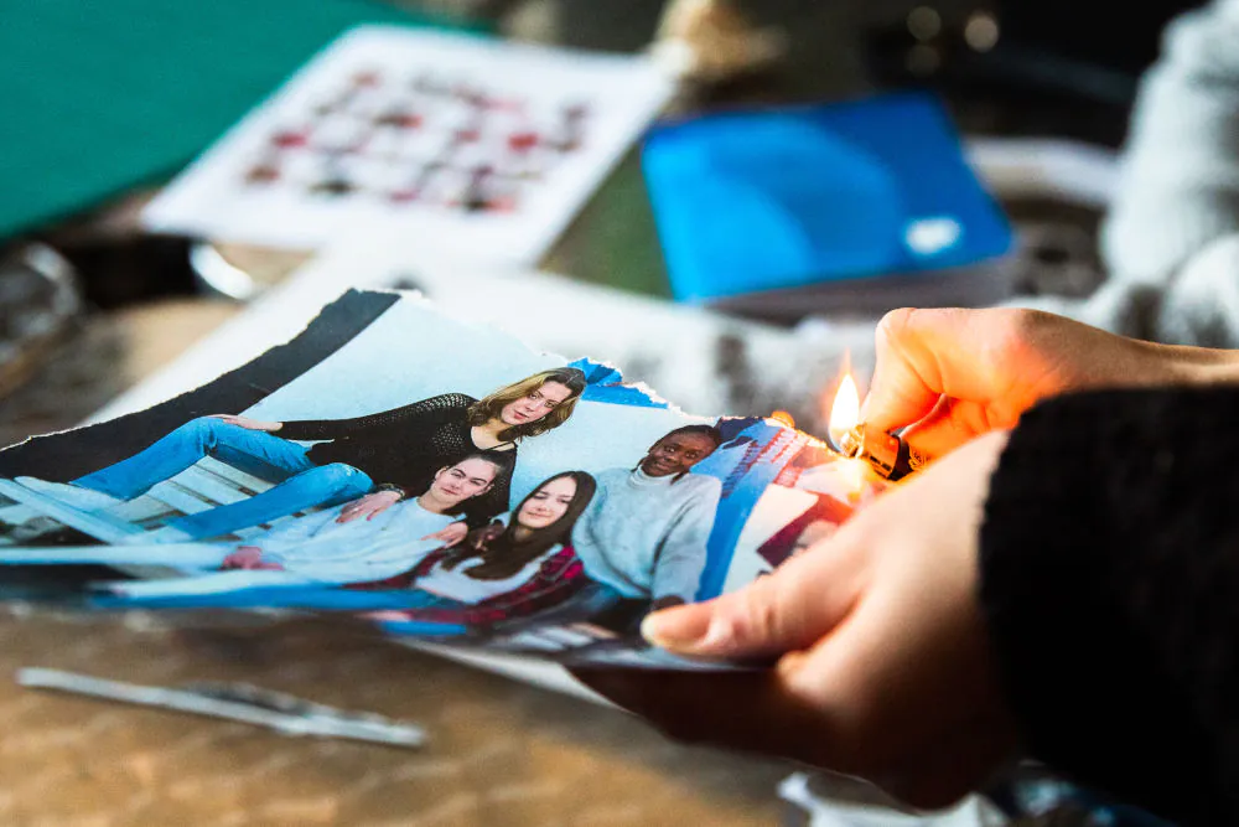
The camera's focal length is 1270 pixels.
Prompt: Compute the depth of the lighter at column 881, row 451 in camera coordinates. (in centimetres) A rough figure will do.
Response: roughly 34 cm

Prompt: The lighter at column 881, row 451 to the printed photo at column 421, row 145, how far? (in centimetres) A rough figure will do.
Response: roughly 36 cm

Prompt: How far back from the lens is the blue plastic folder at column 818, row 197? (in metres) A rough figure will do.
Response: roughly 0.56 m

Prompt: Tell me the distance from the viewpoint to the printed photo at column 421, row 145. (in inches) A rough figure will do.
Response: roughly 25 in

